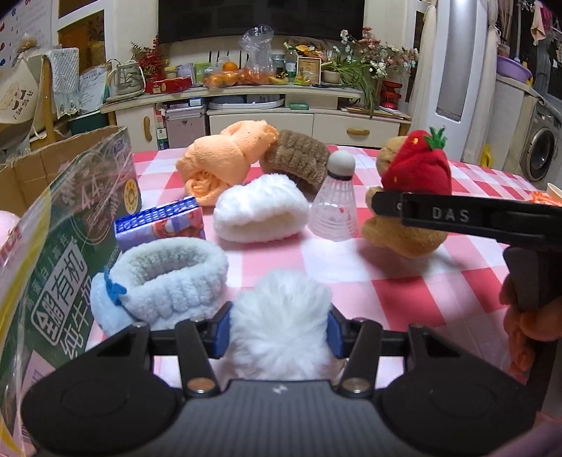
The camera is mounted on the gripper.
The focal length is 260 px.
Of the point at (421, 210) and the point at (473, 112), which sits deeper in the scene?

the point at (473, 112)

